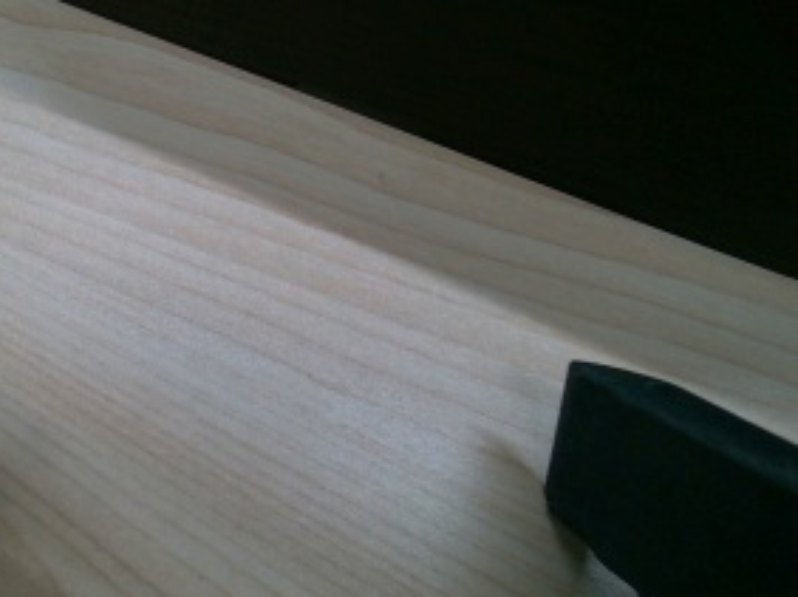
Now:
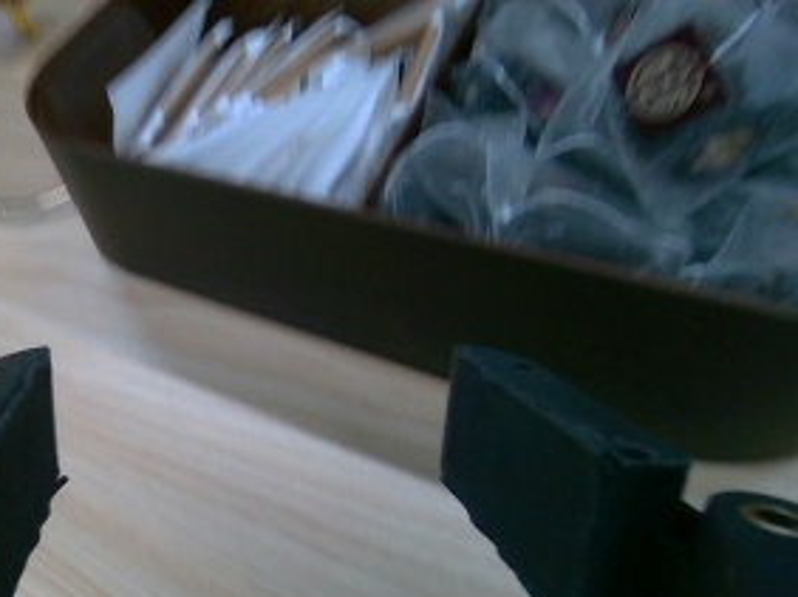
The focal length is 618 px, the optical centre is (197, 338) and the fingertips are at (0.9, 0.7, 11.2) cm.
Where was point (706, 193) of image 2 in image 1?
out of view
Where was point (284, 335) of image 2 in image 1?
[263, 88]
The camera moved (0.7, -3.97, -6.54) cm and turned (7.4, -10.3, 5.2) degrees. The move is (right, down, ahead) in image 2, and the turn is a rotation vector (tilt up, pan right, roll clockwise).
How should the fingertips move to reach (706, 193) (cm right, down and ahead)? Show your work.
In image 1: out of view, so can't triangulate
Depth ≈ 14.6 cm
Right of the camera ≈ 12.2 cm
Down from the camera ≈ -3.5 cm
Offset = (right, down, depth) − fingertips = (12.2, -3.5, 14.6) − (0.9, 0.7, 11.2) = (11.3, -4.2, 3.4) cm
If I closed now, would that point be between the fingertips? no
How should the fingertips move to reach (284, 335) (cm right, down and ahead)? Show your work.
In image 1: (263, 88)
Lens distortion: small
Corrected for the turn = (263, 88) rotated by (-7.4, 10.3, -5.2) degrees = (354, 161)
Shift in y = 161 − 335 = -174 px
Pixels from centre = 161 − 338 = -177 px
Depth = (focal length × move down − pixels from centre × move ahead) / shift = (618 × (-3.97) − (-177) × (-6.54)) / (-174) = (-2453.46 − 1157.58) / (-174) = -3611.04 / (-174) = 20.8 cm
Right of the camera = (x − centre x) × depth / focal length = (284 − 197) × 20.8 / 618 = 2.9 cm
Down from the camera = (y − centre y) × depth / focal length = (335 − 338) × 20.8 / 618 = -0.1 cm
Offset = (right, down, depth) − fingertips = (2.9, -0.1, 20.8) − (0.9, 0.7, 11.2) = (2.0, -0.8, 9.6) cm
If I closed now, would that point be between the fingertips? no
